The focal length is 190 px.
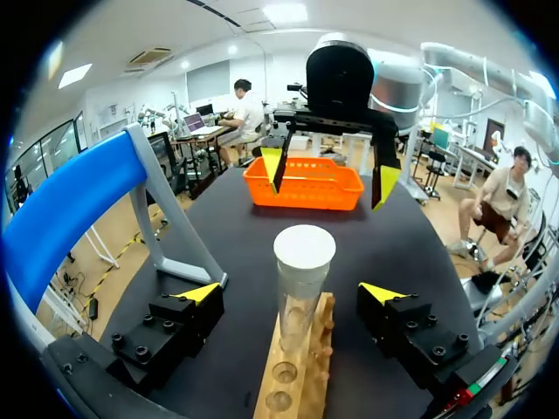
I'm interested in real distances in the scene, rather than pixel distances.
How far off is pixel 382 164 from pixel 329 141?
407.0cm

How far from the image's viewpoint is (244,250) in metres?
0.356

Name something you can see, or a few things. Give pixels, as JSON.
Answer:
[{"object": "white stopper", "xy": [304, 248]}, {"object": "clear test tube", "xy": [300, 305]}]

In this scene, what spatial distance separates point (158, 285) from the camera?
0.892 feet

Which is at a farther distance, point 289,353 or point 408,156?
point 408,156

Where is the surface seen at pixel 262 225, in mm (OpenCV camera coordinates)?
(-59, 17, 417)

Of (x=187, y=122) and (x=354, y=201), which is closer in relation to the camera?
(x=354, y=201)

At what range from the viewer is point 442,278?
0.268 meters

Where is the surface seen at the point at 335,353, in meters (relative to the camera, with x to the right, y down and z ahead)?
(0.064, 0.182, 0.195)

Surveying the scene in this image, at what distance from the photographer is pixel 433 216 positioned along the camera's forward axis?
1.705 meters

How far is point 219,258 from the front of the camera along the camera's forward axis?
33.6 cm

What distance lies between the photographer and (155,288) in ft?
0.874

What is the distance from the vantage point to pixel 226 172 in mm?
676

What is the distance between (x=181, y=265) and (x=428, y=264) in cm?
49.8

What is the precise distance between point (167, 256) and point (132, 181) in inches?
9.46

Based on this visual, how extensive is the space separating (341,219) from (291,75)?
496.5 centimetres

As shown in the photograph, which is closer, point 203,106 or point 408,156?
point 408,156

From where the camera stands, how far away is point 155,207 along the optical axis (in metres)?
1.954
